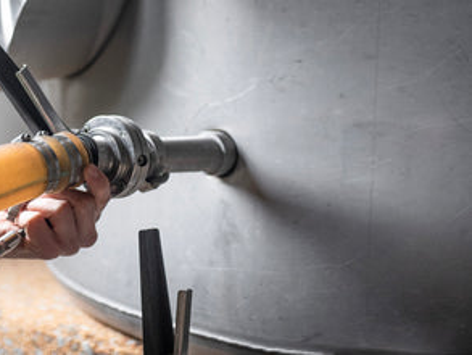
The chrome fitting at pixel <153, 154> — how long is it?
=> It comes to about 15.5cm.
